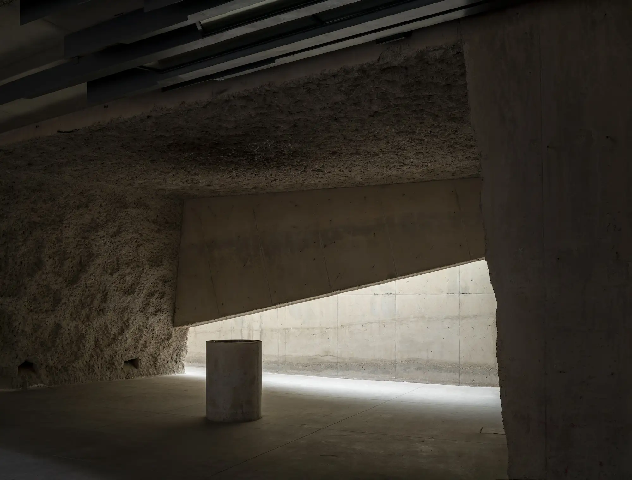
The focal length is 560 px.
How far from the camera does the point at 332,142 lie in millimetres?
5578

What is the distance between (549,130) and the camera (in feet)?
9.62

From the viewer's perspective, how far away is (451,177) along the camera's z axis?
7289 mm

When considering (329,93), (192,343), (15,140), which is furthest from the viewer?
(192,343)

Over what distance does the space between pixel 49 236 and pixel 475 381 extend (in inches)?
266

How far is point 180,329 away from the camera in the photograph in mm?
9414

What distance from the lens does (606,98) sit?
2.81m

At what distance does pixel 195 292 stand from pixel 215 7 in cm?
654

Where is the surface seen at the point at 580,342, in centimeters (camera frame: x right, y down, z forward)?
(132, 51, 281)

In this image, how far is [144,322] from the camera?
8812mm

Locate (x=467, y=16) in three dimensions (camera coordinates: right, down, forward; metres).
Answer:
(0.85, -1.25, 3.16)

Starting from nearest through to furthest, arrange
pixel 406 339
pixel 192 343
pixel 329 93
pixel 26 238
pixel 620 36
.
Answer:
pixel 620 36
pixel 329 93
pixel 26 238
pixel 406 339
pixel 192 343

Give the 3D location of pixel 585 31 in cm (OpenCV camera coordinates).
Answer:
(136, -105, 285)

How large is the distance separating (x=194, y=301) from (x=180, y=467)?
17.3 ft

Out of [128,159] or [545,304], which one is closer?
[545,304]

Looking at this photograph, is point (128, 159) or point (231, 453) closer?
point (231, 453)

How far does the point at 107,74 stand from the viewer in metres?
3.97

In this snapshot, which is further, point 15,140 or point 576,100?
point 15,140

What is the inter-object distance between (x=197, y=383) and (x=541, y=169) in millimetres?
6684

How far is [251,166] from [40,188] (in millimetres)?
2954

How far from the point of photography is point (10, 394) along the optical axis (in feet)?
22.9

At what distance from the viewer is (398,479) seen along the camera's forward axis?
3.80 metres

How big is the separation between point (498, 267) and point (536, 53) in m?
1.15
